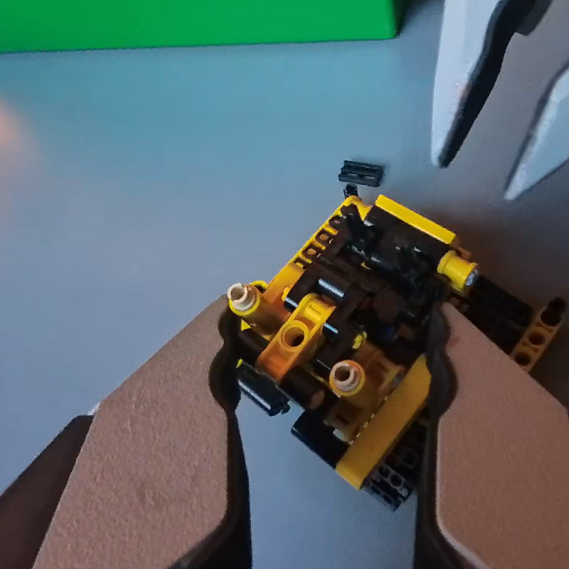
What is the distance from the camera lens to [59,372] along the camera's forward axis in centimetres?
21.9

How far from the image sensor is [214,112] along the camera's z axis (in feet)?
0.821

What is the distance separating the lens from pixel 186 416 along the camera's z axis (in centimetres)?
9.2

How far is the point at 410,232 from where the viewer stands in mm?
139

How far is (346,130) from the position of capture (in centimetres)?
22.1

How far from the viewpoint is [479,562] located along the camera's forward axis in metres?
0.061

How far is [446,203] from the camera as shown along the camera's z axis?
191 millimetres

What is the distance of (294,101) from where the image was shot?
23.7cm
